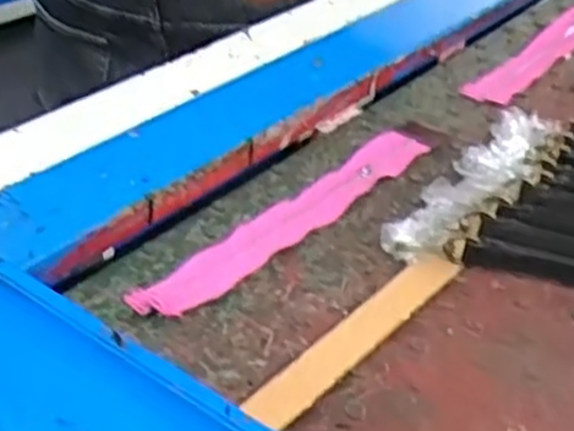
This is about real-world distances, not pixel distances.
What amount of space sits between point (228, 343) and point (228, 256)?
73 millimetres

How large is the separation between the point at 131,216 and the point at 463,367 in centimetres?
21.6

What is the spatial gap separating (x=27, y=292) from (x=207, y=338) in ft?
0.308

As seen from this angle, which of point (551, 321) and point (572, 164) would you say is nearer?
point (551, 321)

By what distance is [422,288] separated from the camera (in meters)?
0.506

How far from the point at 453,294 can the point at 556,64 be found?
1.266 ft

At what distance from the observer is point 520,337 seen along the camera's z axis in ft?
1.584

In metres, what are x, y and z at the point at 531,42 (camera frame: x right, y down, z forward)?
(0.237, -0.168, 0.844)

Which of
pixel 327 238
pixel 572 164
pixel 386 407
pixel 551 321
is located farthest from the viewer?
pixel 572 164

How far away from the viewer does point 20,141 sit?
0.594 metres

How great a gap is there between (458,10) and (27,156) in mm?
458

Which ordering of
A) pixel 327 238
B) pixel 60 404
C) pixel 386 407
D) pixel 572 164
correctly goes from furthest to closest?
pixel 572 164 → pixel 327 238 → pixel 386 407 → pixel 60 404

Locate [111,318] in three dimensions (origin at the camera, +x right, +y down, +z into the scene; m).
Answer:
(-0.093, 0.055, 0.466)

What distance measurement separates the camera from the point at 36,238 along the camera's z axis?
49.1cm

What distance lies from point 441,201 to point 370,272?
3.04 inches

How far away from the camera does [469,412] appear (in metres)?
0.433

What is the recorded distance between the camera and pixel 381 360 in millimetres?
456

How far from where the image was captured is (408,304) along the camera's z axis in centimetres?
49.3

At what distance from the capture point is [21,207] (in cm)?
50.9

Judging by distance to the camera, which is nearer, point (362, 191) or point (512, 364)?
point (512, 364)

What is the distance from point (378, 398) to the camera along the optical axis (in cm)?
43.5

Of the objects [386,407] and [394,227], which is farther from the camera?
[394,227]

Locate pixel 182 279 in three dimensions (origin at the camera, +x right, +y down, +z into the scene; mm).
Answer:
(-59, 36, 495)
